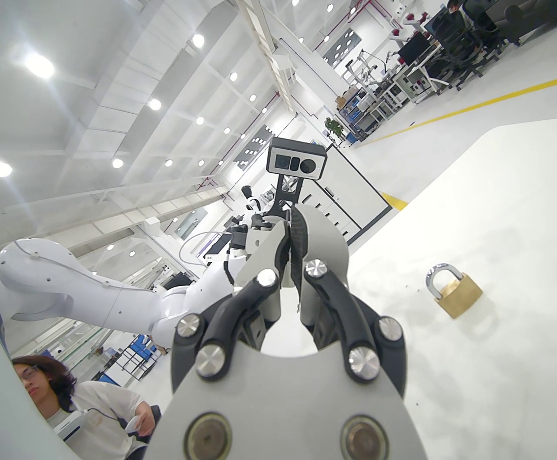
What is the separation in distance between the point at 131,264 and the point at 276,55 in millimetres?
5745

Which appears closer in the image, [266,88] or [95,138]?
[95,138]

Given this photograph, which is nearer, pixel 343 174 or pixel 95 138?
pixel 343 174

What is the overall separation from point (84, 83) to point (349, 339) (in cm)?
371.6

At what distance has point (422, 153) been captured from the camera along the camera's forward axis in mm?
2494

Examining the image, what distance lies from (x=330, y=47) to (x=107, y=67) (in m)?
5.323

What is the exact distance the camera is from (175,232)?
5.715 metres

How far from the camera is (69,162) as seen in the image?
286.1cm

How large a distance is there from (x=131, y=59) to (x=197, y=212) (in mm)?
3796

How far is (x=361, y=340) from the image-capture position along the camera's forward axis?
2.40 inches

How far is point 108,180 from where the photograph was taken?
12.089 feet

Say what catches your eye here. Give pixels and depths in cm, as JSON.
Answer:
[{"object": "white table", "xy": [479, 196], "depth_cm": 32.1}, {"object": "brass padlock", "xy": [454, 290], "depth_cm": 21.6}]

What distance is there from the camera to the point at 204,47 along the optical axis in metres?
3.176

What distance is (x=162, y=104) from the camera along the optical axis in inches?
133.95

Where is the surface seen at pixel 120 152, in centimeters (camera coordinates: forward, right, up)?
(348.3, -280.7, 115.0)

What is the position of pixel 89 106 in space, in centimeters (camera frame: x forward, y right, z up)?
(255.3, -255.6, 148.3)

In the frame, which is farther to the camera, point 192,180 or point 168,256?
point 192,180

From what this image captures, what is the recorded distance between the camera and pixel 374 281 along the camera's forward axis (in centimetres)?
38.0
